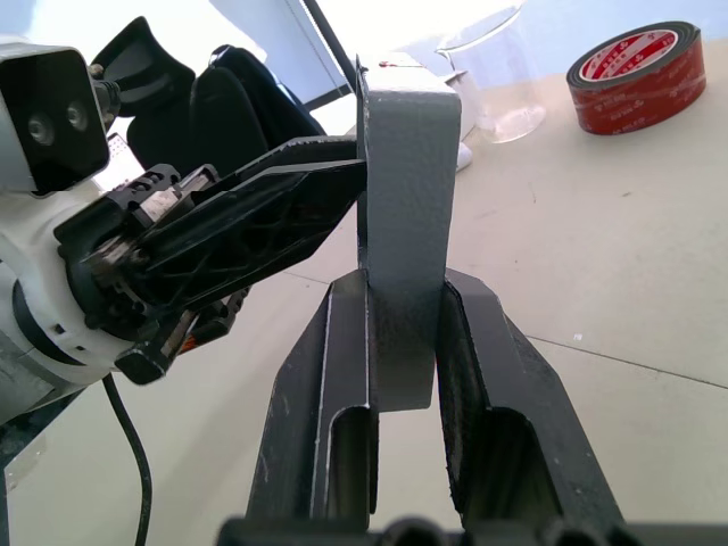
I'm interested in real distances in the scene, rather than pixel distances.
the spot at <671, 222> → the spot at <432, 127> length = 12.2 inches.
the spot at <201, 83> → the spot at <171, 190> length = 42.3 inches.
the spot at <631, 141> → the spot at <36, 50> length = 17.2 inches.
the spot at <631, 141> range from camera = 15.7 inches.
larger camera distance the spot at <201, 83> or the spot at <432, 127> = The spot at <201, 83>.
nearest pick (the spot at <171, 190>, the spot at <419, 337>) = The spot at <419, 337>.
depth at the spot at <671, 222> = 12.2 inches.
sensor-to-spot at <36, 50> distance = 4.9 inches.
